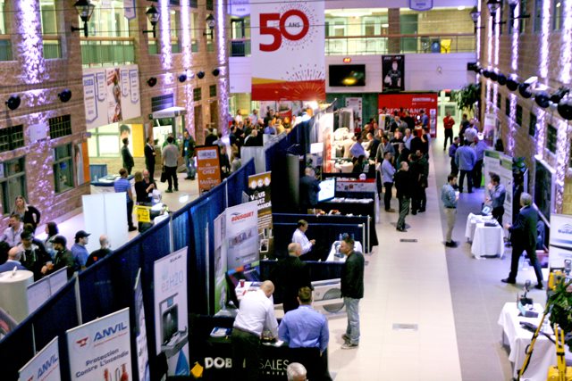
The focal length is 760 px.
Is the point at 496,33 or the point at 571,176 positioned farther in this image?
the point at 496,33

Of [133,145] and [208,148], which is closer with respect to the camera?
[208,148]

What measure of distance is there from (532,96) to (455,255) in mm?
3657

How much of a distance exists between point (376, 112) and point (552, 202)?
20.8 m

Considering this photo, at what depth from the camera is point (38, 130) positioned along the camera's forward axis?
16.7 metres

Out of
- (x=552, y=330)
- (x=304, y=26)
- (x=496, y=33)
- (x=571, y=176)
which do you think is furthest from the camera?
(x=496, y=33)

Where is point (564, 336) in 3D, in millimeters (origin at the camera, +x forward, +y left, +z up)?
(7836, -2866, -1509)

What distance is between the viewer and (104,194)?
39.9 ft

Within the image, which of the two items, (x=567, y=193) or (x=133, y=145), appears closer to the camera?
(x=567, y=193)

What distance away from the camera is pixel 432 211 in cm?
1834

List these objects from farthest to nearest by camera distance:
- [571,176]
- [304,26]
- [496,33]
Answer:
[496,33] → [304,26] → [571,176]

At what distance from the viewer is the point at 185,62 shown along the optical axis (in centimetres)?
2809

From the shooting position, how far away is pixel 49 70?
56.6 ft

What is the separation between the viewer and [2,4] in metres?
16.2

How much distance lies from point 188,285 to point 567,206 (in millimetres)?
7160

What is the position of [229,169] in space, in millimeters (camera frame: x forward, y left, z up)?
(19812, 1477, 535)

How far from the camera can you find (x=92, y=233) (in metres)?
12.2

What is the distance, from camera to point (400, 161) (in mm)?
19578

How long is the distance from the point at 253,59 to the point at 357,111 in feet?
61.9

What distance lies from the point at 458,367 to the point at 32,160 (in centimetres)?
1083

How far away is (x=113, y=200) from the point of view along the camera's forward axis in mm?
12117

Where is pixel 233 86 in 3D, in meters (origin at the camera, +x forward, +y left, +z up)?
(34.84, 2.39, 4.79)

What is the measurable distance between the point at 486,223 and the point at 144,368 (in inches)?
362
